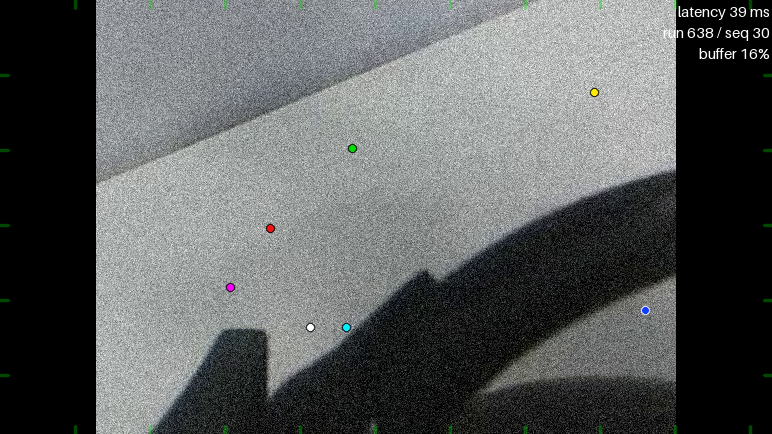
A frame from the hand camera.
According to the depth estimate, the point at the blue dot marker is 384 millimetres from the camera.
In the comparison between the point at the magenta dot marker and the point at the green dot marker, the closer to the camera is the point at the magenta dot marker.
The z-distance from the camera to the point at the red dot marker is 437 millimetres.
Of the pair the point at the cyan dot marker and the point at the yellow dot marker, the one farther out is the point at the yellow dot marker.
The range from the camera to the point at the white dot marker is 391 millimetres.
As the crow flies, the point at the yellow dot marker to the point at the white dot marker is 190 millimetres.
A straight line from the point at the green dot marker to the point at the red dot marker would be 62 millimetres long.
